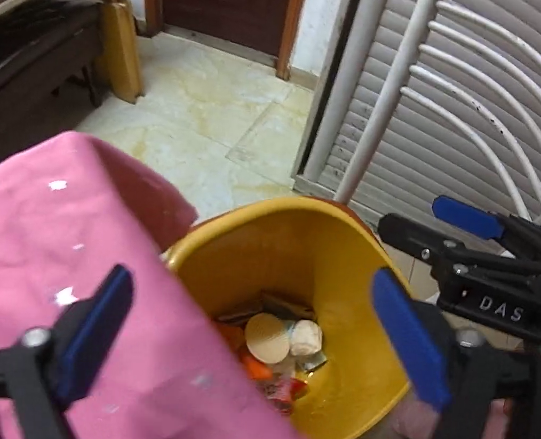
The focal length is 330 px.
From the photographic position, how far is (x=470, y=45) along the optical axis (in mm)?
317

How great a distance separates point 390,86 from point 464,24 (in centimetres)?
30.4

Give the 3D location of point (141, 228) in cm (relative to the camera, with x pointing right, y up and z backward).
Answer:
(-7.1, -0.6, -17.1)

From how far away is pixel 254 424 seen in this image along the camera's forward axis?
124 millimetres

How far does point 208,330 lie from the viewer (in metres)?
0.148

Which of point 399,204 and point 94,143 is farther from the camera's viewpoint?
point 399,204

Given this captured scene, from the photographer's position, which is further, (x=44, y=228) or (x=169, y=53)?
(x=169, y=53)

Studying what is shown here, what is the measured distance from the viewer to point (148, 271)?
0.154 meters

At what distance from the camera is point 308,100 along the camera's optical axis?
1448 mm

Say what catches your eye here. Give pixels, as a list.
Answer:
- white slatted shutter [514,10]

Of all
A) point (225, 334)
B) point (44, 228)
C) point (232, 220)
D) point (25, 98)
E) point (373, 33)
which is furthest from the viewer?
point (25, 98)

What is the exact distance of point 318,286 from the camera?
0.424 m

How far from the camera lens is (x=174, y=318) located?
0.144 m

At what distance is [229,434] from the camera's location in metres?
0.119

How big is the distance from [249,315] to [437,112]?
0.388 m

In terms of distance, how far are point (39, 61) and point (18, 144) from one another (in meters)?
0.449

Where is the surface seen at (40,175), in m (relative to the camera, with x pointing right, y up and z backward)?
(-0.142, 0.024, -0.165)

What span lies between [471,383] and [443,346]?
14 mm
